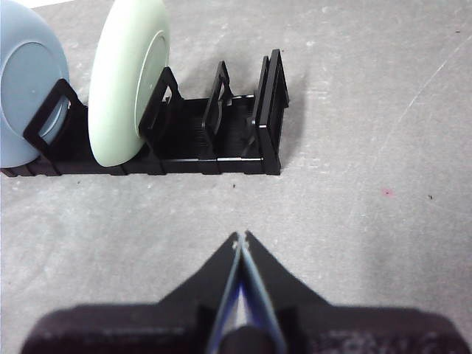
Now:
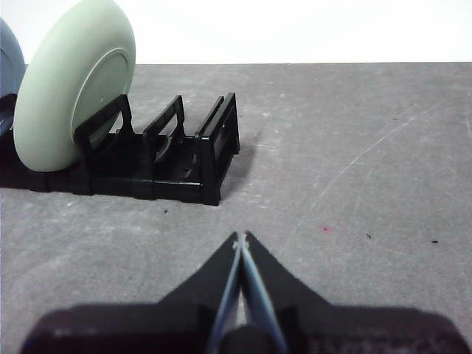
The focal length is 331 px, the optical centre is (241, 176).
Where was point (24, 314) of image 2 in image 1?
[151, 296]
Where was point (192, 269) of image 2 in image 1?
[271, 245]
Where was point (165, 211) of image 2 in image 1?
[233, 186]
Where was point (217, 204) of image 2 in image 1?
[279, 173]
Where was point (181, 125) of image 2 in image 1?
[228, 86]
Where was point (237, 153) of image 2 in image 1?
[287, 105]
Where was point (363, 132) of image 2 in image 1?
[421, 57]
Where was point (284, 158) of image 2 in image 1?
[337, 107]
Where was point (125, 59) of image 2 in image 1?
[163, 38]
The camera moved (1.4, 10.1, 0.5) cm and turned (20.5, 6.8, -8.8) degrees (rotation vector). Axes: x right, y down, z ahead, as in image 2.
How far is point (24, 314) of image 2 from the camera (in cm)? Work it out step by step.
Same point in image 1: (151, 296)
Lens distortion: small
Corrected for the turn = (151, 296) rotated by (-20.5, -6.8, 8.8) degrees = (47, 444)
Shift in y = 444 - 314 = 130 px
Pixels from centre = 444 - 176 = 268 px
Depth = (focal length * move down - pixels from centre * move ahead) / shift = (331 * 10.1 - 268 * 0.5) / 130 = (3343.1 - 134) / 130 = 3209.1 / 130 = 24.7 cm
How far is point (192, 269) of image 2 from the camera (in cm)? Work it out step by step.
Same point in image 1: (271, 245)
Lens distortion: small
Corrected for the turn = (271, 245) rotated by (-20.5, -6.8, 8.8) degrees = (210, 386)
Shift in y = 386 - 269 = 117 px
Pixels from centre = 386 - 176 = 210 px
Depth = (focal length * move down - pixels from centre * move ahead) / shift = (331 * 10.1 - 210 * 0.5) / 117 = (3343.1 - 105) / 117 = 3238.1 / 117 = 27.7 cm
